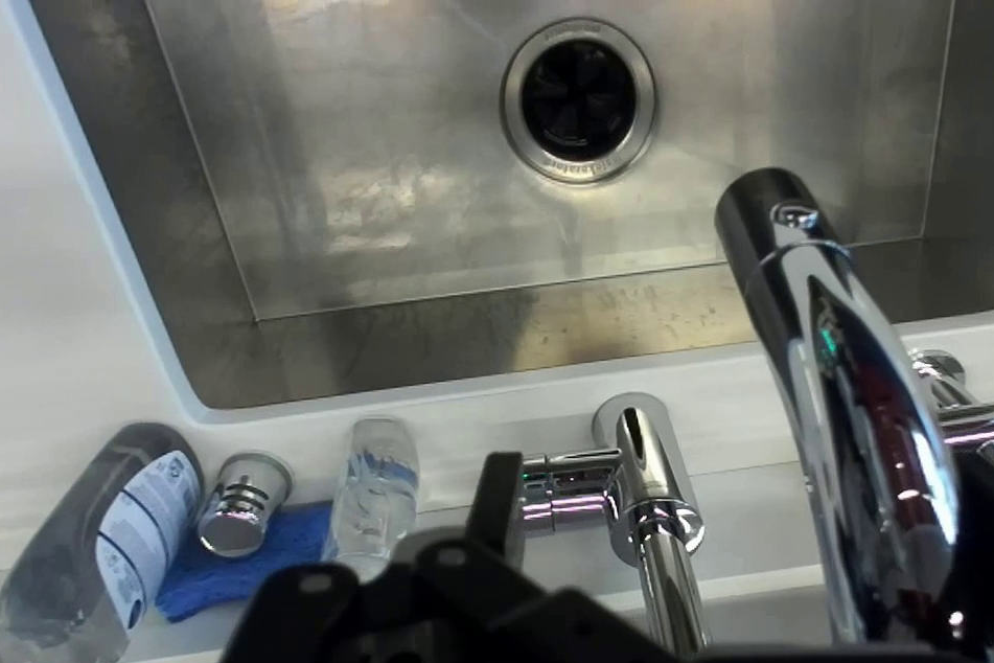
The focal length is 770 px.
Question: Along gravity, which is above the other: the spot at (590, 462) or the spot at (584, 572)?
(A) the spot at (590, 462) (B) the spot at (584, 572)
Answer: (B)

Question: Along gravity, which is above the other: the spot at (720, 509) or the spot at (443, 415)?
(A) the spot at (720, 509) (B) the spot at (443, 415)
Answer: (A)

